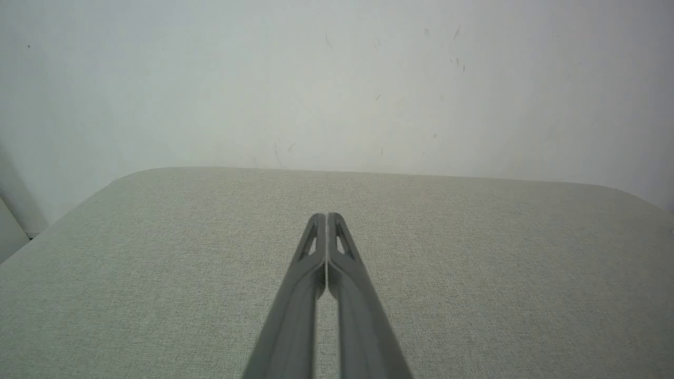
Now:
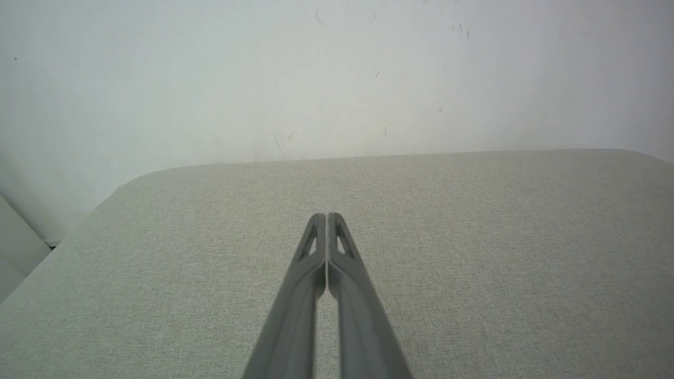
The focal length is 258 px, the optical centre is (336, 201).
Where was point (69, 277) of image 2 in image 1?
[54, 259]
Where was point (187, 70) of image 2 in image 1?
[197, 75]
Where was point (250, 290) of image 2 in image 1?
[242, 283]
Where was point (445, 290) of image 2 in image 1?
[434, 297]
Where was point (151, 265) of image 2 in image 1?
[142, 253]
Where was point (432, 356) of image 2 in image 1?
[419, 357]
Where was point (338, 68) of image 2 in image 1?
[342, 88]
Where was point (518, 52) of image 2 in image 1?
[510, 89]
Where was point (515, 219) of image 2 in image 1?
[502, 237]
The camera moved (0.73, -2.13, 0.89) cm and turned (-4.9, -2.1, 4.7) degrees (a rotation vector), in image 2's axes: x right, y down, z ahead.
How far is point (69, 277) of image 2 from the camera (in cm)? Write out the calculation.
In image 1: (54, 259)
Lens distortion: too large to triangulate
Estimated depth: about 29.0 cm
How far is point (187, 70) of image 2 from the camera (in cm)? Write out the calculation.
In image 1: (197, 75)
Lens distortion: small
With the camera's turn undone = (197, 75) rotated by (4.9, 2.1, -4.7) degrees = (192, 61)
Disparity in y = 61 - 70 = -9 px, too small to triangulate
Estimated depth: about 54.5 cm
